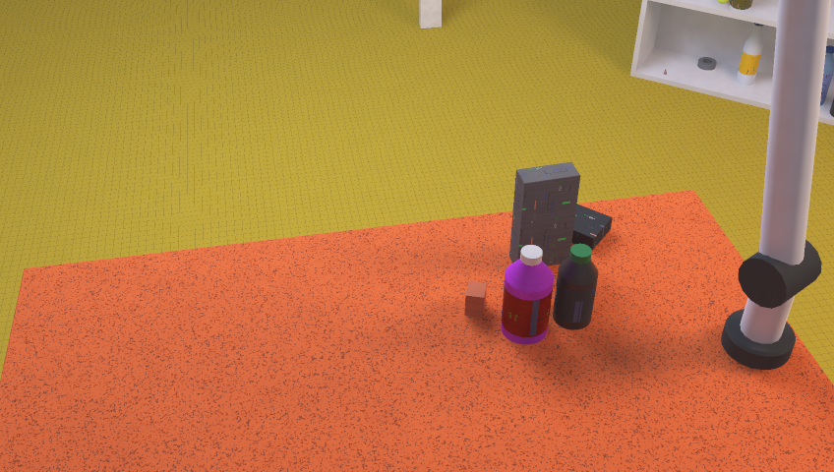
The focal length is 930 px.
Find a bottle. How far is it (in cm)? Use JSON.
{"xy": [575, 289], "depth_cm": 133.0}
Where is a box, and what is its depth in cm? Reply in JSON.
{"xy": [545, 210], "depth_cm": 141.8}
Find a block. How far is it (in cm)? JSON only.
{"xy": [475, 299], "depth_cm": 138.0}
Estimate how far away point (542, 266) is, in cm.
129.9
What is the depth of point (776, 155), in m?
1.16
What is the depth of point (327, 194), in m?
2.73
